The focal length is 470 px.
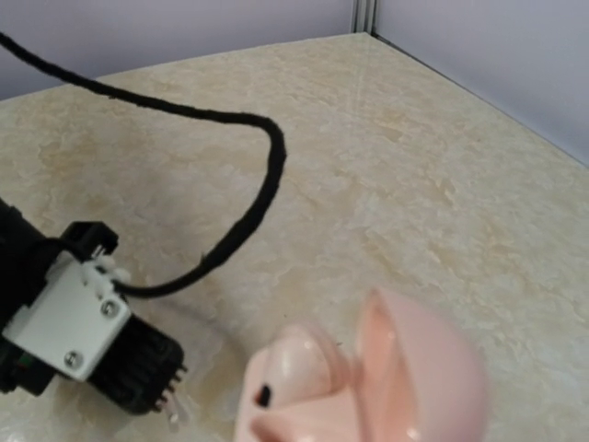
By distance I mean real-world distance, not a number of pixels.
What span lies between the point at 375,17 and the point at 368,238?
62.2 centimetres

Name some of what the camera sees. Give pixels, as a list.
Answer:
- pink case [369,378]

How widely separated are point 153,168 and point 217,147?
0.076 m

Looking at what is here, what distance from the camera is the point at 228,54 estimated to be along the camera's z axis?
73.7cm

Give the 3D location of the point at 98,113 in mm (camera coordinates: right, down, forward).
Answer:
(-250, -140, 578)

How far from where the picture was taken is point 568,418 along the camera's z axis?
10.98 inches

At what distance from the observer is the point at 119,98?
23.32 inches

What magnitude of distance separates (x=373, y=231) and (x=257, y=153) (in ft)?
0.546

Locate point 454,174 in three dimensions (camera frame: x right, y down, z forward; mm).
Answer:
(178, -51, 492)

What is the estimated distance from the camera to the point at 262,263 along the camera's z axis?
38.6 centimetres

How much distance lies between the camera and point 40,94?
628 mm

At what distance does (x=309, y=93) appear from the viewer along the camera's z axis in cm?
62.9

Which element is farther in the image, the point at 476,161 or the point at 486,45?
the point at 486,45

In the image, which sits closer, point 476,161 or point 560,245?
point 560,245

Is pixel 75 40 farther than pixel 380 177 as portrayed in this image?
Yes

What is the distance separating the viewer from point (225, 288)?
36.4 centimetres

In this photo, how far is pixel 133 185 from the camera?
0.461 m

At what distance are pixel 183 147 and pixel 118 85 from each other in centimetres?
21.6
